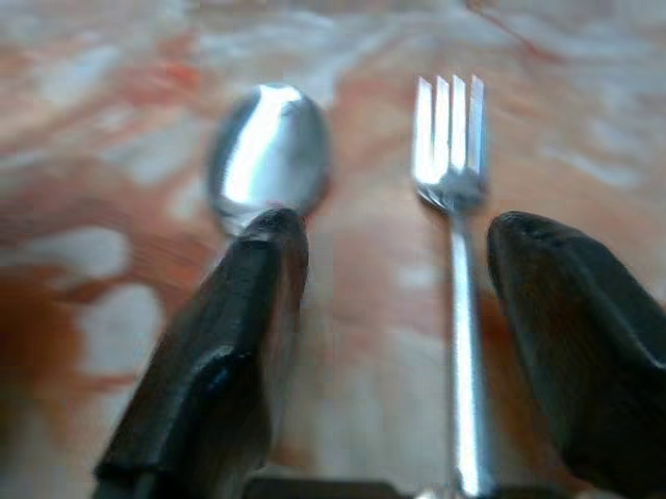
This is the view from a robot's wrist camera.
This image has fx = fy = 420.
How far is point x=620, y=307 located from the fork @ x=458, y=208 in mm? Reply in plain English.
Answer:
distance from point x=620, y=307 to the fork @ x=458, y=208 is roughly 71 millimeters
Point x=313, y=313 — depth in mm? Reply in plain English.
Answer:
Looking through the camera, point x=313, y=313 is about 112 millimeters away.
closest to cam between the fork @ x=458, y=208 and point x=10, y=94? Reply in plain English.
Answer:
Between the fork @ x=458, y=208 and point x=10, y=94, the lens is nearest to the fork @ x=458, y=208.
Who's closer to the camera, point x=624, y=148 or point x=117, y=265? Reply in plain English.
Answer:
Looking at point x=624, y=148 and point x=117, y=265, the camera sits closer to point x=117, y=265.
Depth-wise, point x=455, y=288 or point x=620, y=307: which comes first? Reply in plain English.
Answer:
When point x=455, y=288 and point x=620, y=307 are compared by distance to the camera, the closer is point x=620, y=307.
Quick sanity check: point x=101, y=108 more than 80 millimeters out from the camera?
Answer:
yes
